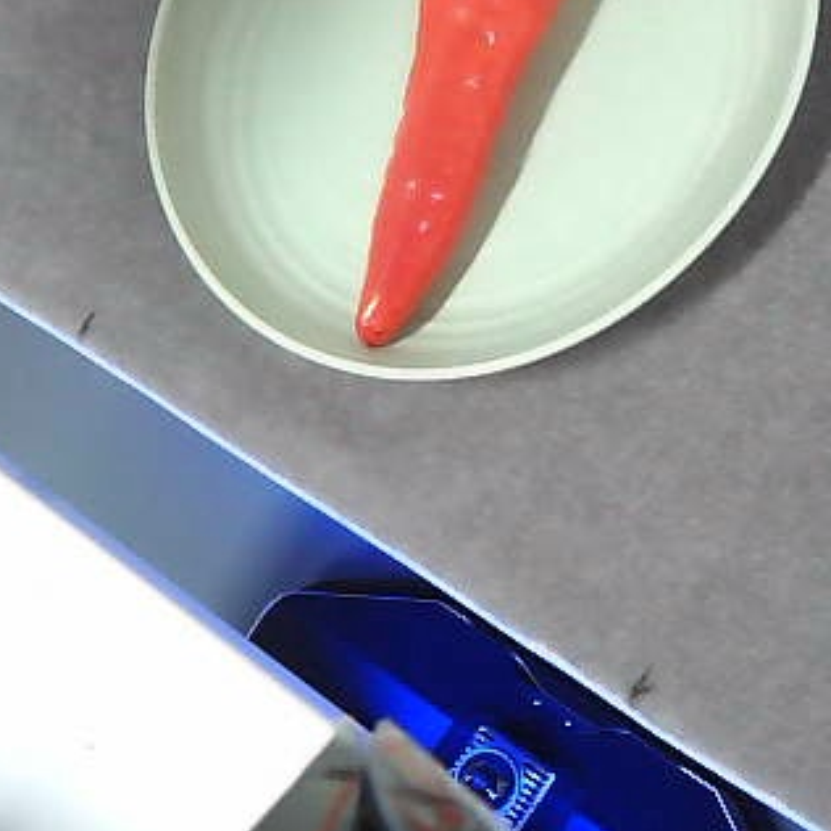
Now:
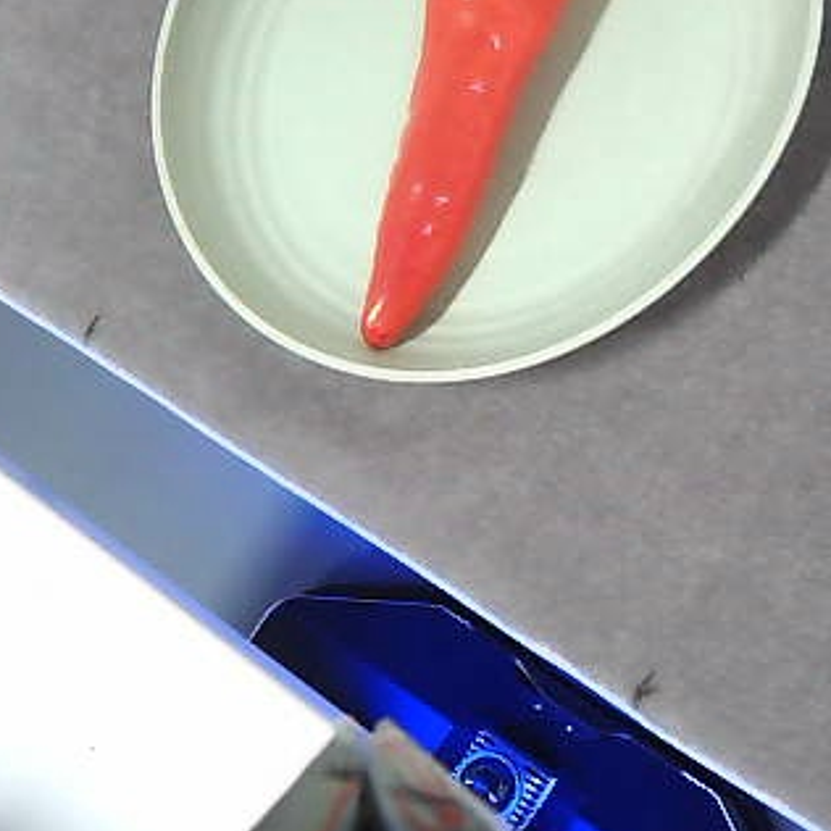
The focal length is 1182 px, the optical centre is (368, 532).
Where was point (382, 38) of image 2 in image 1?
[377, 34]
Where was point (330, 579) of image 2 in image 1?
[328, 575]
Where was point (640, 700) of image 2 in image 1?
[636, 699]
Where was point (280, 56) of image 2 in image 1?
[274, 52]
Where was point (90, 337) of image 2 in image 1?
[85, 335]
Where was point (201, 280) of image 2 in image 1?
[196, 277]
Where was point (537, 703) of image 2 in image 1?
[536, 699]
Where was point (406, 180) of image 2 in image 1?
[401, 176]
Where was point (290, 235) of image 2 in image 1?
[285, 232]
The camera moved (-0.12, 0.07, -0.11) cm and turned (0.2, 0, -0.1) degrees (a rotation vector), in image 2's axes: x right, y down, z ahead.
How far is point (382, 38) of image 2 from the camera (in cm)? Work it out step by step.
In image 1: (377, 34)
Lens distortion: small
Corrected for the turn = (377, 34) rotated by (-0.2, 0, 0.1) degrees = (378, 39)
Parallax in x = 378 - 382 = -4 px, too small to triangulate
Depth ≈ 37.7 cm
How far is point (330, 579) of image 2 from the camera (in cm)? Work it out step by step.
In image 1: (328, 575)
Lens distortion: small
Corrected for the turn = (328, 575) rotated by (-0.2, 0, 0.1) degrees = (328, 579)
Parallax in x = 328 - 330 = -2 px, too small to triangulate
Depth ≈ 112.6 cm
